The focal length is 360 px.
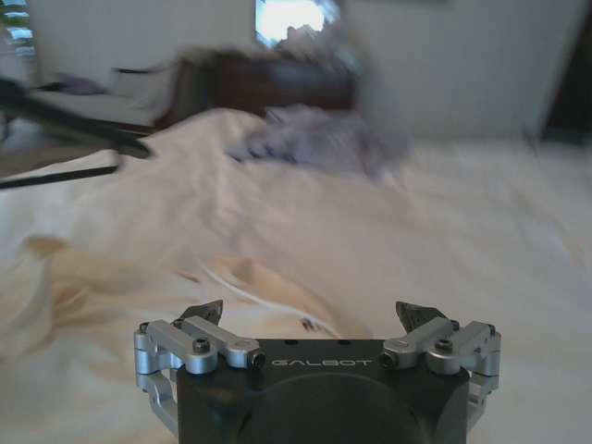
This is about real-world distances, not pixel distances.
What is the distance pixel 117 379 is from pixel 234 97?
294.6 centimetres

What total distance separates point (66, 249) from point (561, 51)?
11.997 feet

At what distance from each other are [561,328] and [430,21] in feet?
10.42

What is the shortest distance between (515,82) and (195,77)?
2.65 metres

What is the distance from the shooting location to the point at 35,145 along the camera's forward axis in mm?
3118

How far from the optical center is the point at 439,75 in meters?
3.07

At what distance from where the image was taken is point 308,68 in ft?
9.16

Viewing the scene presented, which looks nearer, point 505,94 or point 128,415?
point 128,415

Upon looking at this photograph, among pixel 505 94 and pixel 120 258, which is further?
pixel 505 94

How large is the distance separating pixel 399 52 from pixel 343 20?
0.64 meters

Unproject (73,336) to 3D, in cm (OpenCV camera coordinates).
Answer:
(-21.0, 10.8, 34.6)

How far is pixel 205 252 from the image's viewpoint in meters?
0.51

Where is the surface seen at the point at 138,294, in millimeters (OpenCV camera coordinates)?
(-173, 80, 408)

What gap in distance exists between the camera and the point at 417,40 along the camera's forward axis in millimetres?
2994

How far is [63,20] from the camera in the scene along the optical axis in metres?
3.50

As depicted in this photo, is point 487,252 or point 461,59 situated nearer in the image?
point 487,252

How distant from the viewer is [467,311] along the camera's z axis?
0.44 m

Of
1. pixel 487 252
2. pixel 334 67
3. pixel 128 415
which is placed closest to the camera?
pixel 128 415

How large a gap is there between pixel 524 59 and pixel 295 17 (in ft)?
6.25

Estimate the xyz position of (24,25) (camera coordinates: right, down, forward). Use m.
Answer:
(-2.662, -1.984, 3.594)

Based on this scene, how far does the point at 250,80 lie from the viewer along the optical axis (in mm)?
2913

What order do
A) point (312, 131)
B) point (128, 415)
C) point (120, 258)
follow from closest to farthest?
point (128, 415)
point (120, 258)
point (312, 131)

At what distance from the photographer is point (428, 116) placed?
3.21 m
